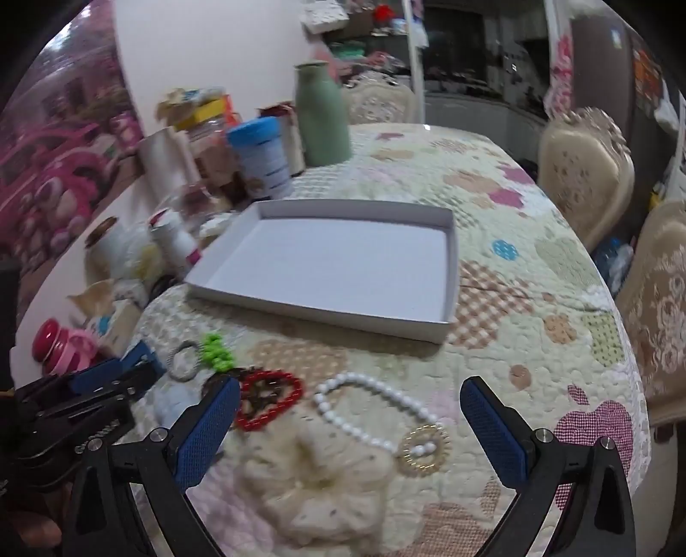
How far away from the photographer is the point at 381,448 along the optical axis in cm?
19.3

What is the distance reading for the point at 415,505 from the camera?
0.511ft

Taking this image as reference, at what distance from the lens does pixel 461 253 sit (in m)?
0.326

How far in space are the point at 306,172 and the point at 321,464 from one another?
1.991ft

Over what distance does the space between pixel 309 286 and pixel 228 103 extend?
741mm

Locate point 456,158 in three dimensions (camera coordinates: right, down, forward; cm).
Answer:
(28.6, -37.5, 56.3)

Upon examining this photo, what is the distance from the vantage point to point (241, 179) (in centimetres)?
51.8

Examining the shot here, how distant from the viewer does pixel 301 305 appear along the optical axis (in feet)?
0.850

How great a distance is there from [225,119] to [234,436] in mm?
597

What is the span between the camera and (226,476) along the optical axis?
185 mm

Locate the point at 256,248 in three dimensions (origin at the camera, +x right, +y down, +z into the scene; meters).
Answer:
(-0.140, -0.088, 0.395)

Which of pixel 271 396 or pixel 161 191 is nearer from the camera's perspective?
pixel 271 396

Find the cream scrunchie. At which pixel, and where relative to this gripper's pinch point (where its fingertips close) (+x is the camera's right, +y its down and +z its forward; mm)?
[317,483], offset (-21, 95, 31)

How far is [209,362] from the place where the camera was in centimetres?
26.5

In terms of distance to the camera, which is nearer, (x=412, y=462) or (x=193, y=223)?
(x=412, y=462)

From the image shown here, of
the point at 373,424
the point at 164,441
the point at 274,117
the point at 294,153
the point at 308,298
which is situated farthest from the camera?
the point at 294,153

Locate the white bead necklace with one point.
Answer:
(364, 407)

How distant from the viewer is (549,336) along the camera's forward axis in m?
0.227

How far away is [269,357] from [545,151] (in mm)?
1133
